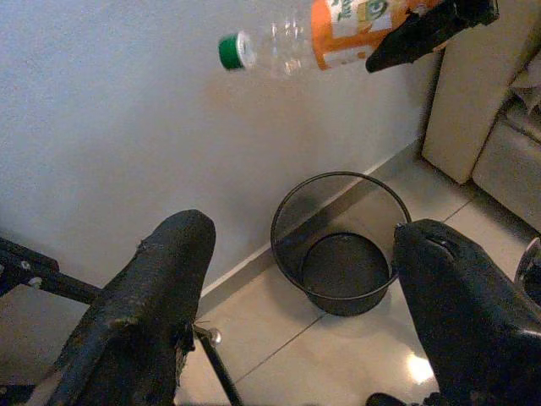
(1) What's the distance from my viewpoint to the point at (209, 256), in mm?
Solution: 101mm
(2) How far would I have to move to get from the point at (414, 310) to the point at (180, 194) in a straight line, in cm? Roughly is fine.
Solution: 48cm
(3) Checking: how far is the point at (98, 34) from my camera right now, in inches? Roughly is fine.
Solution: 13in
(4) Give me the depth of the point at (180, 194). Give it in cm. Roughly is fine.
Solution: 53cm
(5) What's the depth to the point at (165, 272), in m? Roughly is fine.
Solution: 0.07m
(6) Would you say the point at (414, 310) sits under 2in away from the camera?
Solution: nope
